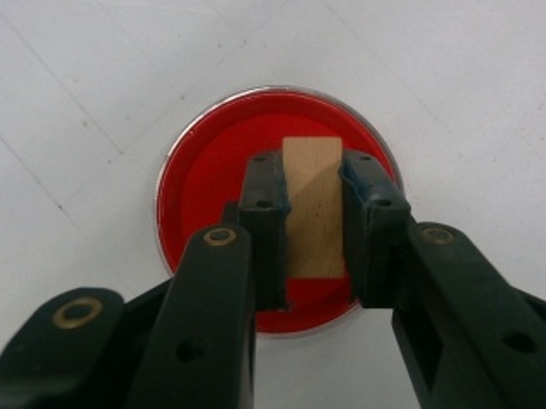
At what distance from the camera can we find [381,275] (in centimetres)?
8.3

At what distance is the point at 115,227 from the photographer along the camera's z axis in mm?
136

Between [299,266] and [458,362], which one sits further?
[299,266]

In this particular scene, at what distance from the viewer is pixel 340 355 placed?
126mm

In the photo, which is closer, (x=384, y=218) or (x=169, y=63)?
(x=384, y=218)

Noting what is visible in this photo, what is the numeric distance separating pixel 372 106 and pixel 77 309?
0.349ft

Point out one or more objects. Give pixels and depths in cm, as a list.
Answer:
- round dish [210,183]: 12.0 cm
- block [314,208]: 10.1 cm

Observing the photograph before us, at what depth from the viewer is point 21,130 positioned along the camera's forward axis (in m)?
0.141

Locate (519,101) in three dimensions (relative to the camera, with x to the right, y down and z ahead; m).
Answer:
(0.084, -0.035, 0.122)

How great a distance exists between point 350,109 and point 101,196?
0.093 metres

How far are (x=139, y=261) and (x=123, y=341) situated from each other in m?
0.076

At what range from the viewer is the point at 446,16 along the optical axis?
126 mm

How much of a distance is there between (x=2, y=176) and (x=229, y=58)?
9.4 cm

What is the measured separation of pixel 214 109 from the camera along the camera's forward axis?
117mm

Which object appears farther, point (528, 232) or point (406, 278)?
point (528, 232)

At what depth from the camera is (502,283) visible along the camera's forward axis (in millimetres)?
62

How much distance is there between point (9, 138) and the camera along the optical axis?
0.141m

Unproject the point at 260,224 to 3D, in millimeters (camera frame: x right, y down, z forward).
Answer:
(-3, 4, 81)
